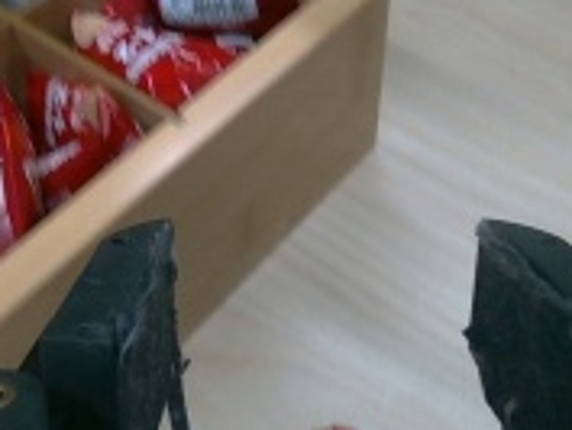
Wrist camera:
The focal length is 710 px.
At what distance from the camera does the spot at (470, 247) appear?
241mm or so.
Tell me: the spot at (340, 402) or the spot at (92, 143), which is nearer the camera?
The spot at (92, 143) is the nearer one.
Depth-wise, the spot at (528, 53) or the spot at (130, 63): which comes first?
The spot at (130, 63) is closer to the camera.
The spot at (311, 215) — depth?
It's about 251mm away.
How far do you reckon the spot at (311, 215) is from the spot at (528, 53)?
About 124mm apart.
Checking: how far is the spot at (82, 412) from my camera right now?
Around 67mm.
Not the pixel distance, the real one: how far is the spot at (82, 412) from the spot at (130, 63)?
Straight line: 139mm.
